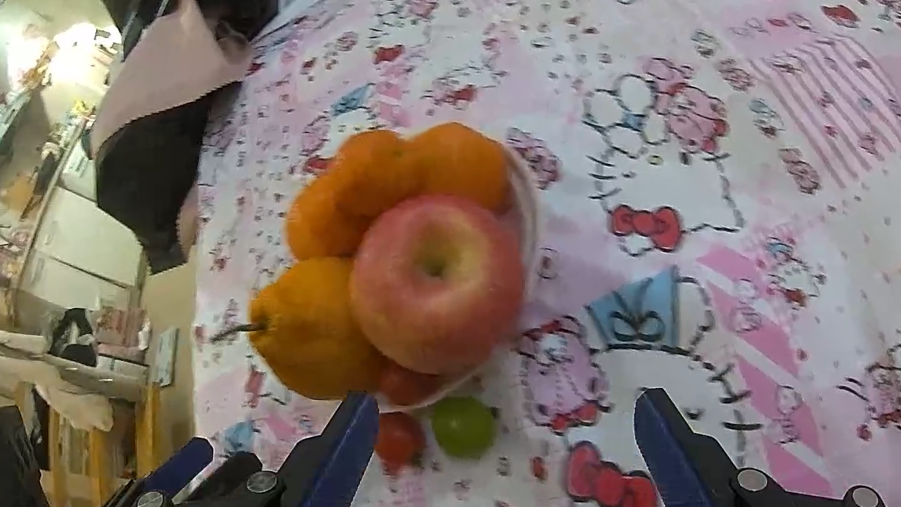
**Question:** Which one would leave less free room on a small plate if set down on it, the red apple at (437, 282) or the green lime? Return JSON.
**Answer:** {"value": "the red apple"}

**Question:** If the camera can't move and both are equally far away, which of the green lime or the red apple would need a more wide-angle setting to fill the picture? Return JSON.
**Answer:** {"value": "the red apple"}

